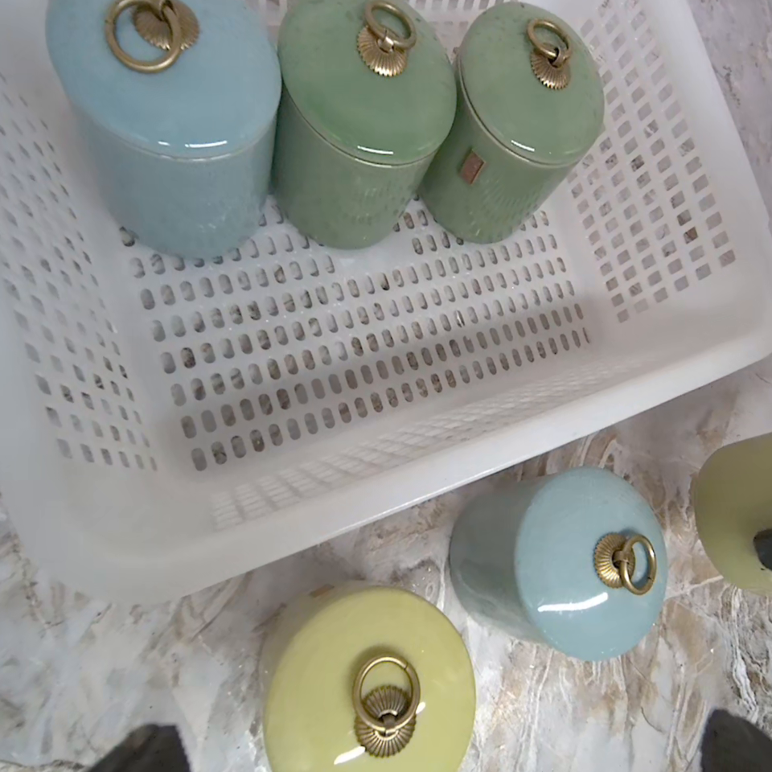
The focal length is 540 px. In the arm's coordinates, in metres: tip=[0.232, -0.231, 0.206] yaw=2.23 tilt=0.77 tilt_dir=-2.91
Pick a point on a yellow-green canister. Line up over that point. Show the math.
Yellow-green canister: pixel (365, 709)
Going straight down, the gripper lands at: (337, 659)
Gap right in the picture ≈ 0.008 m
Gap up in the picture ≈ -0.015 m
Picture right, in the arm's axes = (cos(yaw), sin(yaw)) = (cos(2.23), sin(2.23)) = (-0.612, 0.790)
Picture up, in the arm's axes = (-sin(yaw), cos(yaw)) = (-0.790, -0.612)
Move = gap right · picture right + gap up · picture up = 0.008 · (-0.612, 0.790) + (-0.015) · (-0.790, -0.612) = (0.007, 0.015) m
Goal = tip + move = (0.232, -0.231) + (0.007, 0.015) = (0.239, -0.216) m
Length of the move = √(0.007² + 0.015²) = 0.017 m
Lined up already (within 0.02 m)? 0.017 < 0.02, so yes
